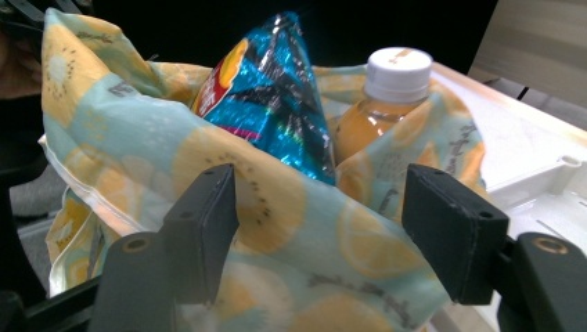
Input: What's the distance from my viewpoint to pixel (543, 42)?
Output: About 127.0 centimeters.
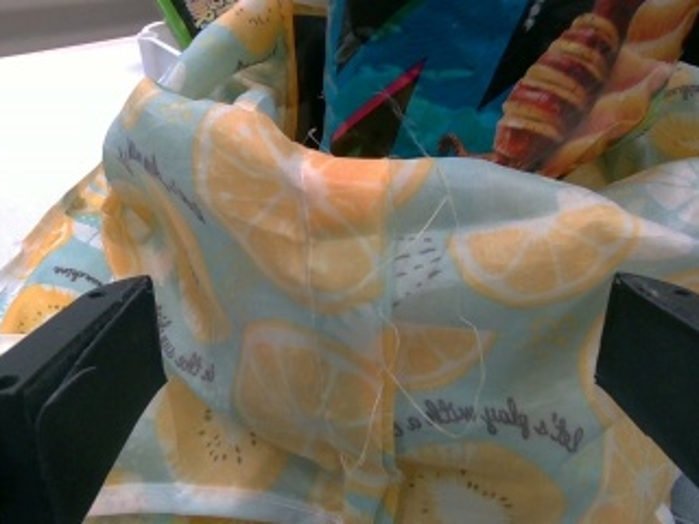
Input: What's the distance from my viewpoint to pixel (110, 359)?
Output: About 7.3 centimeters.
